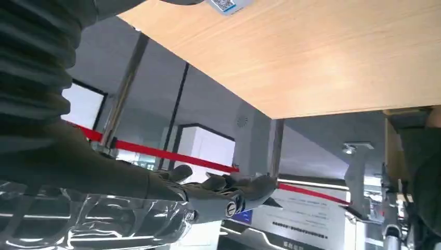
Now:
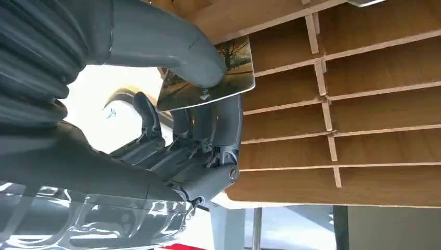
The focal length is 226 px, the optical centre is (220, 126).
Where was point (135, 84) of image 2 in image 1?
out of view
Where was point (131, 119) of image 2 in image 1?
out of view
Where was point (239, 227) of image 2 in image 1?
[264, 147]
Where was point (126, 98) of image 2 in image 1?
out of view
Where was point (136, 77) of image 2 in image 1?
out of view
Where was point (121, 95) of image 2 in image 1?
out of view
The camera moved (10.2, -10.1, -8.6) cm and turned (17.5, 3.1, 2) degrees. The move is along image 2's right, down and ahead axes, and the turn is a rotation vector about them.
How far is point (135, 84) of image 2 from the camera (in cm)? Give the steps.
Same point in image 1: out of view, so can't triangulate
Estimated depth ≈ 31.2 cm
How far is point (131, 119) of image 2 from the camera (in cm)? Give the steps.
Same point in image 1: out of view, so can't triangulate
Estimated depth ≈ 33.8 cm
